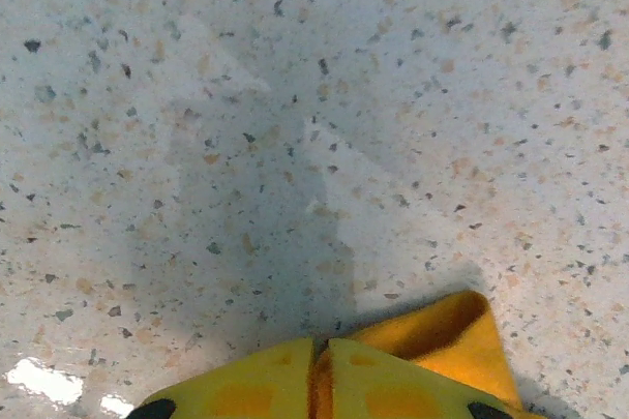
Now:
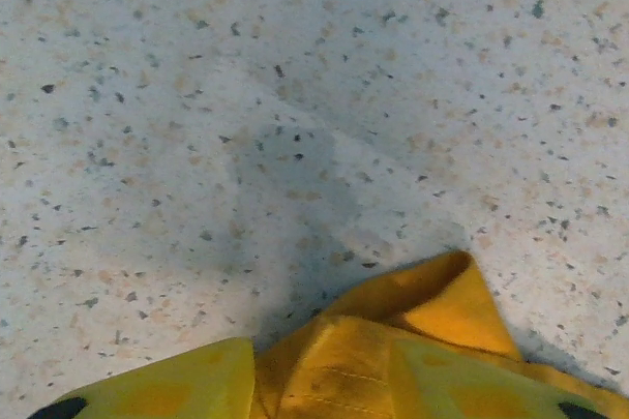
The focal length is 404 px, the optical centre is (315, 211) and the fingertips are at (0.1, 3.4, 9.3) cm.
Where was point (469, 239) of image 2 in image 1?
[497, 276]
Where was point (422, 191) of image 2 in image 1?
[458, 222]
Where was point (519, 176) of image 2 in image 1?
[557, 215]
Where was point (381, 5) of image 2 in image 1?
[447, 8]
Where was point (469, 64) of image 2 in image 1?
[527, 89]
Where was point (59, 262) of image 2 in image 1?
[27, 263]
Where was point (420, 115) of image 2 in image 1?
[468, 138]
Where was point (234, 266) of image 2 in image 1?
[242, 285]
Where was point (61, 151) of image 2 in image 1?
[43, 127]
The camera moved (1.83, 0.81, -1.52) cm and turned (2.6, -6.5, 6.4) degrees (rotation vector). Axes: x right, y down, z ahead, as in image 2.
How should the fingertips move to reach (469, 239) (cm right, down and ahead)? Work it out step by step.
In image 1: (497, 276)
Lens distortion: small
Without the rotation = (497, 276) rotated by (-2.6, 6.5, -6.4) degrees = (565, 275)
Parallax in x = 565 - 469 = 96 px
Pixels from centre = 565 - 315 = 250 px
Depth = (focal length * move right - pixels from centre * move ahead) / parallax = (404 * 1.83 - 250 * (-1.52)) / 96 = (739.32 - (-380)) / 96 = 1119.32 / 96 = 11.7 cm
Right of the camera = (x - centre x) * depth / focal length = (469 - 315) * 11.7 / 404 = 4.5 cm
Down from the camera = (y - centre y) * depth / focal length = (239 - 211) * 11.7 / 404 = 0.8 cm
From the fingertips = (right, down, depth) - fingertips = (4.5, 0.8, 11.7) - (0.1, 3.4, 9.3) = (4.4, -2.6, 2.4) cm
Between the fingers? no
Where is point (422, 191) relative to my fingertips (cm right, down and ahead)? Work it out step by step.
In image 1: (458, 222)
Lens distortion: small
Without the rotation = (458, 222) rotated by (-2.6, 6.5, -6.4) degrees = (514, 222)
Parallax in x = 514 - 422 = 92 px
Pixels from centre = 514 - 315 = 199 px
Depth = (focal length * move right - pixels from centre * move ahead) / parallax = (404 * 1.83 - 199 * (-1.52)) / 92 = (739.32 - (-302.48)) / 92 = 1041.8 / 92 = 11.3 cm
Right of the camera = (x - centre x) * depth / focal length = (422 - 315) * 11.3 / 404 = 3.0 cm
Down from the camera = (y - centre y) * depth / focal length = (191 - 211) * 11.3 / 404 = -0.6 cm
From the fingertips = (right, down, depth) - fingertips = (3.0, -0.6, 11.3) - (0.1, 3.4, 9.3) = (2.9, -4.0, 2.0) cm
Between the fingers? no
